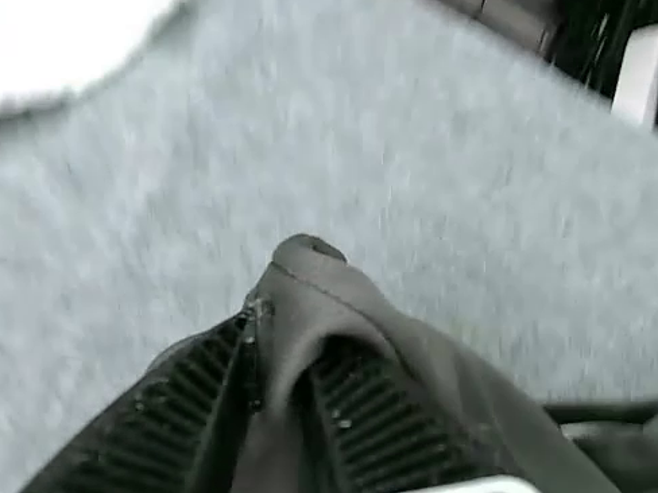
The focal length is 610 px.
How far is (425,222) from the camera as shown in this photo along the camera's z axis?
1.318 feet

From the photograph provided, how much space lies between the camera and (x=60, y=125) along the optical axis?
36.3cm

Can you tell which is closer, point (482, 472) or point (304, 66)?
point (482, 472)

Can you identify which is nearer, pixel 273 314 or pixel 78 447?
pixel 78 447

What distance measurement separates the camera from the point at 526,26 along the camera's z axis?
128.4cm

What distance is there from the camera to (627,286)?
16.66 inches

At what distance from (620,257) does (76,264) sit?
35.2 cm

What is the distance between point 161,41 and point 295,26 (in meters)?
0.093

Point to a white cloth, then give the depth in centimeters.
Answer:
(35,26), 36.8 centimeters

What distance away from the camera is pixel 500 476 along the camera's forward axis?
84mm

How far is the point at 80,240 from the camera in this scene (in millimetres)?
347

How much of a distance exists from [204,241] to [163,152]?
0.062 meters

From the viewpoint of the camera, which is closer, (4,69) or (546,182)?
(4,69)

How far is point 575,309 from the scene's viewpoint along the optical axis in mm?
409

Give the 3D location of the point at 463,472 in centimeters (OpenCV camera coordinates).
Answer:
(1.8, 3.0, 8.5)

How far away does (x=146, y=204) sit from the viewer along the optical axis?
362 mm

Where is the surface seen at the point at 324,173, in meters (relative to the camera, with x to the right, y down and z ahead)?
(-0.003, -0.048, 0.395)

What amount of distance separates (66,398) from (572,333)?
1.003 feet
